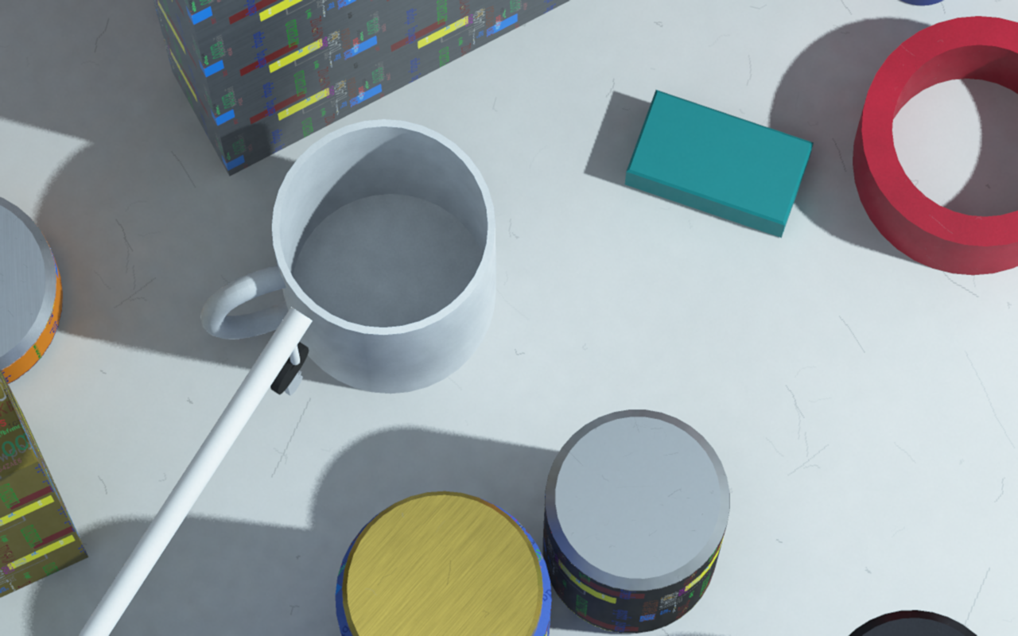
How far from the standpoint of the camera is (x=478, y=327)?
5.660 ft

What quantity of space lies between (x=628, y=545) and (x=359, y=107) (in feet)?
0.87

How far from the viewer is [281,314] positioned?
173.0 centimetres

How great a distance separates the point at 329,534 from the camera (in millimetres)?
1737

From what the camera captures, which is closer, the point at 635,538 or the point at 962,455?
the point at 635,538

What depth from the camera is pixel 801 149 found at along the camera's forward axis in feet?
5.76

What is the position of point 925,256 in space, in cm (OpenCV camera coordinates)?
(17.9, -2.6, 175.4)

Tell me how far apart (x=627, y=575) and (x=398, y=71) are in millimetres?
268

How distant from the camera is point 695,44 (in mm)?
1790

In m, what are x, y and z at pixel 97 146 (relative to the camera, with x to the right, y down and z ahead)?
(-0.179, -0.075, 1.779)

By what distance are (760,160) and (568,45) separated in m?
0.10

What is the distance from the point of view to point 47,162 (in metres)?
1.78

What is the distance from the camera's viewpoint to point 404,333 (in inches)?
65.00

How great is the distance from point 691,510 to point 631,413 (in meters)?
0.05

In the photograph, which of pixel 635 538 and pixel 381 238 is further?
pixel 381 238

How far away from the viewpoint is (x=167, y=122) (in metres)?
1.78
